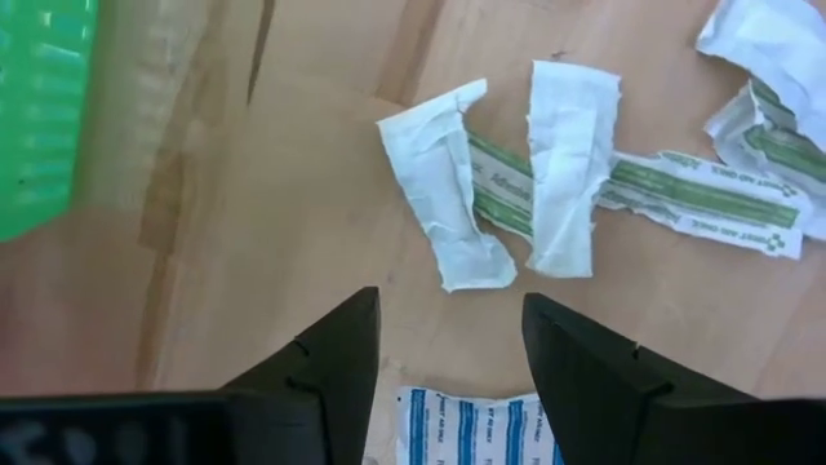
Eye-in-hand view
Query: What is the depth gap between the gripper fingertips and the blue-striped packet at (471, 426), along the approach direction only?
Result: 9 mm.
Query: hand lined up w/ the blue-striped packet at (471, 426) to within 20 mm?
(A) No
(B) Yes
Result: A
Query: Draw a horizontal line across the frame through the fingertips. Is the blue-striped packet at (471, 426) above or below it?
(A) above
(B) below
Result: B
